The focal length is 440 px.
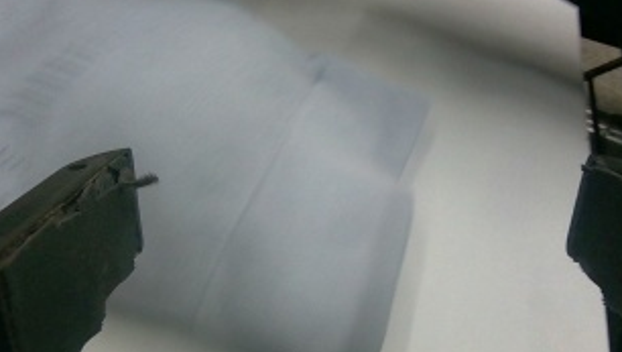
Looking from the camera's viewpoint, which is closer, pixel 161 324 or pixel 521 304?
pixel 161 324

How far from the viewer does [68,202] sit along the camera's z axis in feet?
0.23

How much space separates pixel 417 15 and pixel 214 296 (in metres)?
0.24

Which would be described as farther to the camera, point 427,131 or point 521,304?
point 427,131

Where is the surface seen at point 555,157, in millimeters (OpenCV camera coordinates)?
(139, -10, 248)

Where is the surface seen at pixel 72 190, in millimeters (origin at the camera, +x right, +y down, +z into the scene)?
(-40, 2, 73)

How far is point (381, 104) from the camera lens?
24.6 centimetres

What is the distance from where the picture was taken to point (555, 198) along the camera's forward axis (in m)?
0.23

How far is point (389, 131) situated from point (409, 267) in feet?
0.25

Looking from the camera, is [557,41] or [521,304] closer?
[521,304]

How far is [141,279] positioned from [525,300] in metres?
0.16

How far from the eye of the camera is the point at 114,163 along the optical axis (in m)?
0.08

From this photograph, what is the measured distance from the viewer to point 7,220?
0.07m

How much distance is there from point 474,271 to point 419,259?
0.03 m

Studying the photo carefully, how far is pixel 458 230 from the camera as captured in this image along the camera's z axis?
211mm

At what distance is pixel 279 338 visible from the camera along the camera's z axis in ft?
0.52

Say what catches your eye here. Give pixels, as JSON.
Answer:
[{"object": "cloth", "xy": [188, 161]}]

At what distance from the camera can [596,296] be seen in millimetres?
203
